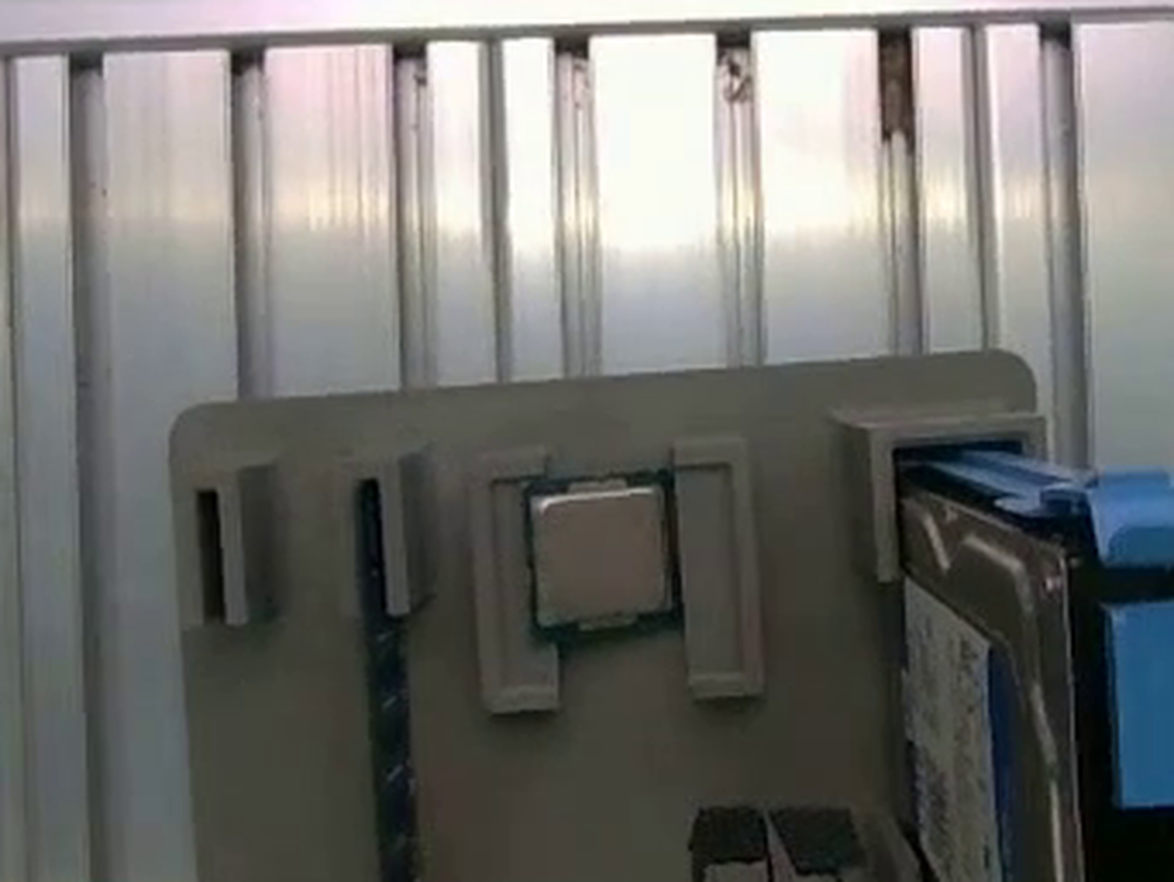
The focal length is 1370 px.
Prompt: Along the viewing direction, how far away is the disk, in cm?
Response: approx. 21.9 cm

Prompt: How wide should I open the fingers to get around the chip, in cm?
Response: approx. 3.2 cm

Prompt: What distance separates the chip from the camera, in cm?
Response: approx. 31.5 cm

